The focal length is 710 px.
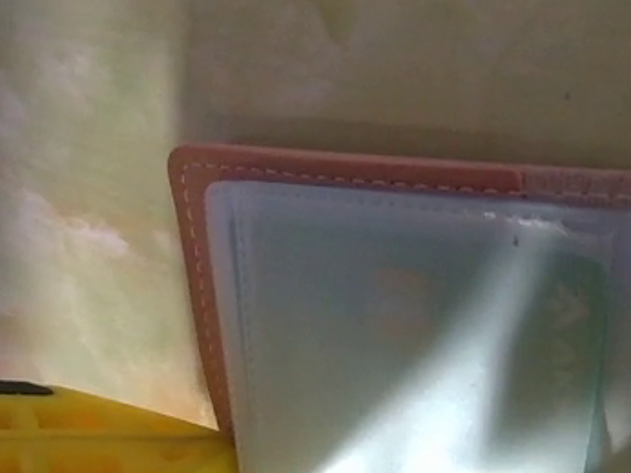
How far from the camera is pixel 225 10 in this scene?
0.109 metres

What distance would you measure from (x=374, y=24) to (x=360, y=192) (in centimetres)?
2.1

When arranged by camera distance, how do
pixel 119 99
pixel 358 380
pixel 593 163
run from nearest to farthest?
pixel 593 163 → pixel 358 380 → pixel 119 99

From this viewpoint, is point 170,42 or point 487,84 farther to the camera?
point 170,42

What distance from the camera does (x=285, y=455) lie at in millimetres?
115

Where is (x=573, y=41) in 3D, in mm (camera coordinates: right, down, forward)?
(28, -21, 76)

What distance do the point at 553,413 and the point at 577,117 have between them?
0.036 m

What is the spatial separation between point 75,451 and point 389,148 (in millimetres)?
66

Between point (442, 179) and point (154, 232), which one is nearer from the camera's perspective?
point (442, 179)

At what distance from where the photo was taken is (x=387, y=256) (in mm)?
95

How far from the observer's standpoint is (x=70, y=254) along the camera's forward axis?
5.96 inches

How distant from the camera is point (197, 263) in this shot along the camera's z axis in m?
0.125

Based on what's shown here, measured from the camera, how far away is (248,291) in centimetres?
11.2

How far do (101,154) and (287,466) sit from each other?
66 mm

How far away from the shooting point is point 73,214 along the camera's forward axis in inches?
5.79

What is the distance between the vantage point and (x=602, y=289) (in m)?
0.078

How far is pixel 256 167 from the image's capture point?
10.9cm

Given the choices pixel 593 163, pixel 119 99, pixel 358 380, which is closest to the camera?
pixel 593 163

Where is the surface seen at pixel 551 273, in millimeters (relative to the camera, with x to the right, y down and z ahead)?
(28, 4, 81)

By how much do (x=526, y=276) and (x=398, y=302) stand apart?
0.062 ft

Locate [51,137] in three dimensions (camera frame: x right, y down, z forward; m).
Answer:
(-0.050, -0.018, 0.145)

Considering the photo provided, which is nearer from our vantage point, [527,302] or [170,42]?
[527,302]

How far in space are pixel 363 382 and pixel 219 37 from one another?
0.055m
